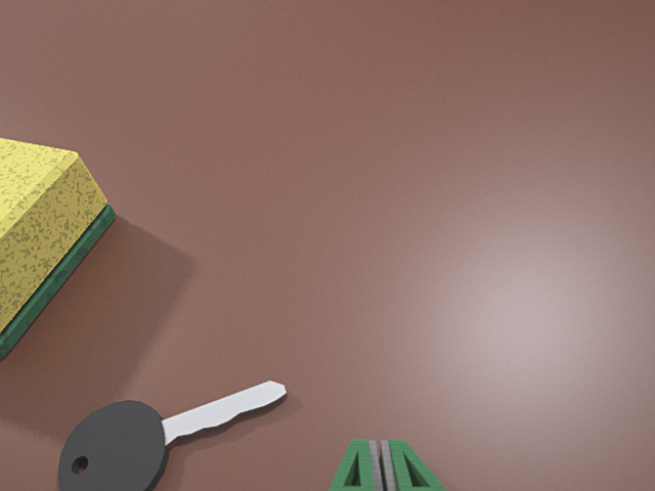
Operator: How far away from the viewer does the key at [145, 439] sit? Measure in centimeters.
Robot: 11.3 cm.
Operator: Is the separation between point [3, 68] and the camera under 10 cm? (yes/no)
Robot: No.
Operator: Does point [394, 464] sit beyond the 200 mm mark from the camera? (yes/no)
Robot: No.
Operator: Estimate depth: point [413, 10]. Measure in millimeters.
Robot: 249 mm.
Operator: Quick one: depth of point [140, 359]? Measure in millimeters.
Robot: 131 mm.
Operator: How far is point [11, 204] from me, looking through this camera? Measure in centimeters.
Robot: 13.0 cm.
